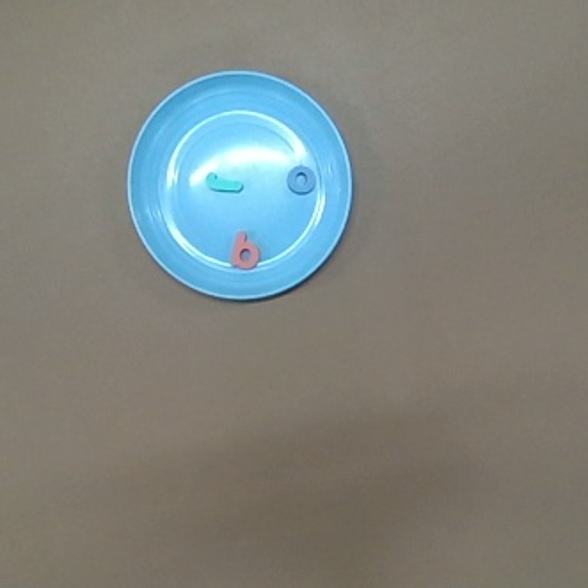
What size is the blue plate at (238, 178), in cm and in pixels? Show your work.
True span ≈ 19.7 cm
Opposite edges: (239, 71), (239, 299)
Apparent span = 299 - 71 = 228 px
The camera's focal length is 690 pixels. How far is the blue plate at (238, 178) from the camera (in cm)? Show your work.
Depth = focal length × true span / apparent span = 690 × 19.7 / 228 = 59.6 cm
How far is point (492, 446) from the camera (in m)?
0.66
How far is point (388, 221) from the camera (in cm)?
63.3
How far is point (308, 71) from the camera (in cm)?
61.3
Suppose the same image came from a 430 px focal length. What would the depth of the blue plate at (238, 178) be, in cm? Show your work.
Depth = focal length × true span / apparent span = 430 × 19.7 / 228 = 37.2 cm
